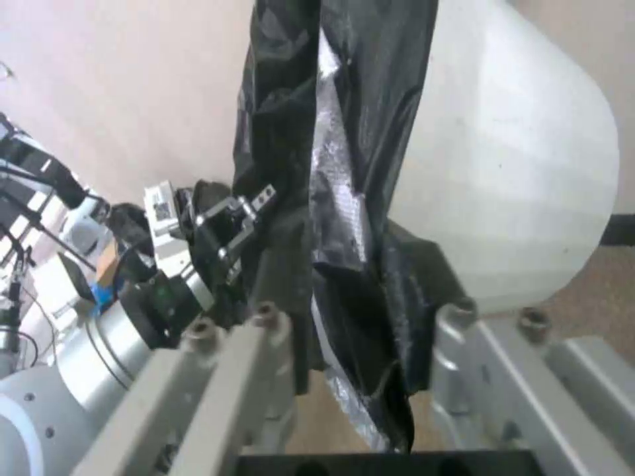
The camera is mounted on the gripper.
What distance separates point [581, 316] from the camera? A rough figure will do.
55 centimeters.
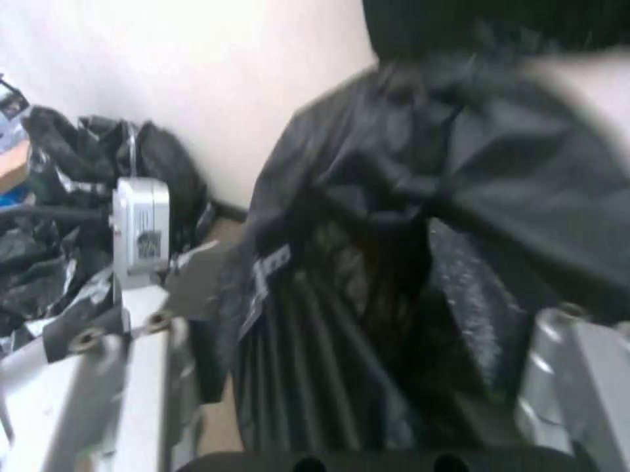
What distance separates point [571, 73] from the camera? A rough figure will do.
36 centimeters.
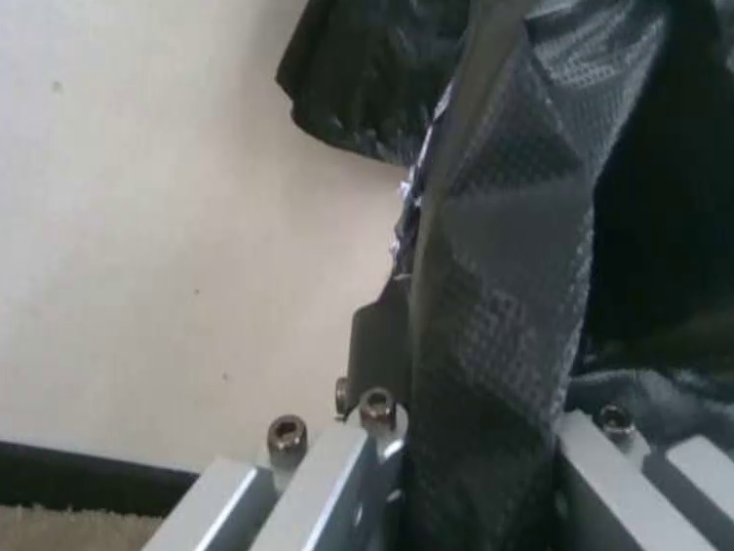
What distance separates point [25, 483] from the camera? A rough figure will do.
47 centimeters.
